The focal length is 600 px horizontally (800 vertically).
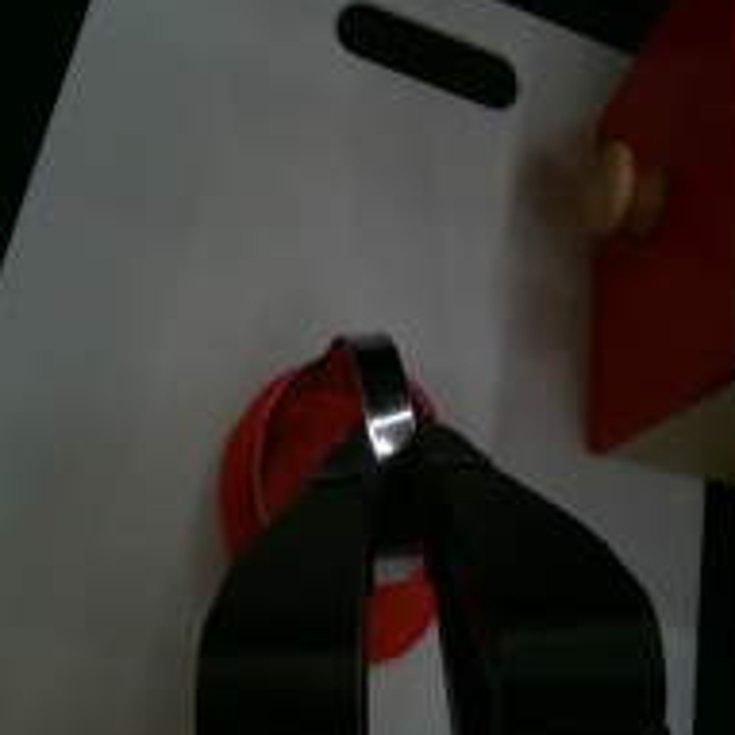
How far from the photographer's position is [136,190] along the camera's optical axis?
249mm

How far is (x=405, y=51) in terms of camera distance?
0.283 meters

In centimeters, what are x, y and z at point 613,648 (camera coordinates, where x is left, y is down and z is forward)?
(-2.9, 2.5, 7.1)

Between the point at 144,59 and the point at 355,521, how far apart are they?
22.7cm

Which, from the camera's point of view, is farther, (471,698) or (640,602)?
(471,698)

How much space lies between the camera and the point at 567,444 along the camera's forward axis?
0.250 metres

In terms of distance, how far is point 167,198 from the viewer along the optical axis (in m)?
0.250

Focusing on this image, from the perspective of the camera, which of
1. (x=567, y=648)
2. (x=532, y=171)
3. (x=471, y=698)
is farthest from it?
(x=532, y=171)

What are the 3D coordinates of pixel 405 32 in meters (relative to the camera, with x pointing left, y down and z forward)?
(-0.018, -0.118, 0.286)

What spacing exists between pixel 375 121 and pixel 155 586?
6.80 inches

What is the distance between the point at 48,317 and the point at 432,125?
17.4 cm

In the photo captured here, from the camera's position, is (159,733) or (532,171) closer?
(159,733)

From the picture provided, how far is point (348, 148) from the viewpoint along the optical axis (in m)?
0.267

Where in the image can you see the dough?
[271, 475]

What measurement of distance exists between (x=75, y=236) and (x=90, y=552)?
95 millimetres

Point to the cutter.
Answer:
(375,390)

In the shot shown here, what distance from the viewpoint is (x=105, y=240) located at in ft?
0.795

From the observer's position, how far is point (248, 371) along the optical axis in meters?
0.238

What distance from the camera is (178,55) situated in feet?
0.873
